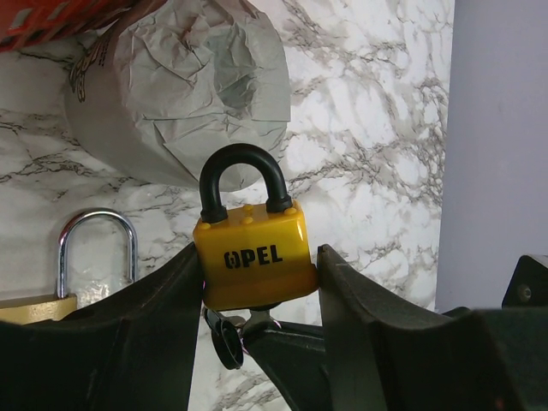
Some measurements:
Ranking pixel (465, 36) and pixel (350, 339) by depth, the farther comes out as pixel (465, 36).
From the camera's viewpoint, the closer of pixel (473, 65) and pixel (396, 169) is pixel (396, 169).
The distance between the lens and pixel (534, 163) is 0.57 meters.
